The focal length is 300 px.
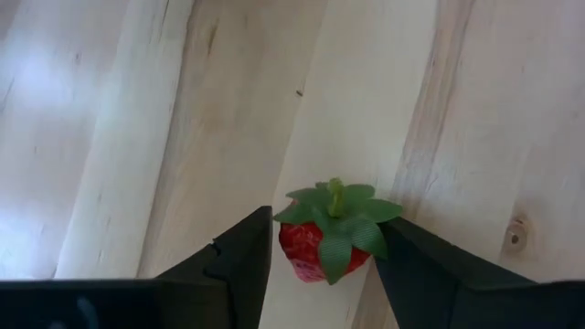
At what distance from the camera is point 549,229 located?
0.350ft

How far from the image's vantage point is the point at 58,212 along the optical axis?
0.13 metres

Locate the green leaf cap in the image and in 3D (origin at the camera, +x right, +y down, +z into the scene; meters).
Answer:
(336, 206), at (0.013, 0.012, 0.094)

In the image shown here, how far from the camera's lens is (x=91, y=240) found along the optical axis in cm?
13.1

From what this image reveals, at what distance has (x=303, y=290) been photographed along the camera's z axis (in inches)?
4.64

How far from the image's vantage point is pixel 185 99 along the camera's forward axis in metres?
0.13

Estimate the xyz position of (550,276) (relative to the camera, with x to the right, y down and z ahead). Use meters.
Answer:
(0.092, 0.039, 0.106)

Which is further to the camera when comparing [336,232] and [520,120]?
[520,120]

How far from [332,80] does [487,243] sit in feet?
0.28

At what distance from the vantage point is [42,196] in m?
0.14

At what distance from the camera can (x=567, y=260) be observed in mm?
105

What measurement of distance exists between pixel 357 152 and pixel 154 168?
0.287 ft

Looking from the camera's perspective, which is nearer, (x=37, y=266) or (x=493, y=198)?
(x=493, y=198)

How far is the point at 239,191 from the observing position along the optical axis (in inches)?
4.88

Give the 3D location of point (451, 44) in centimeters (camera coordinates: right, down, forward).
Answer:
(6.1, -4.8, 11.5)

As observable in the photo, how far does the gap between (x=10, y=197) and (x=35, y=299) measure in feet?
0.48

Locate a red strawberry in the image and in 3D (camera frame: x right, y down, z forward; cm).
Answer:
[327,239], at (1.0, 2.2, 8.9)
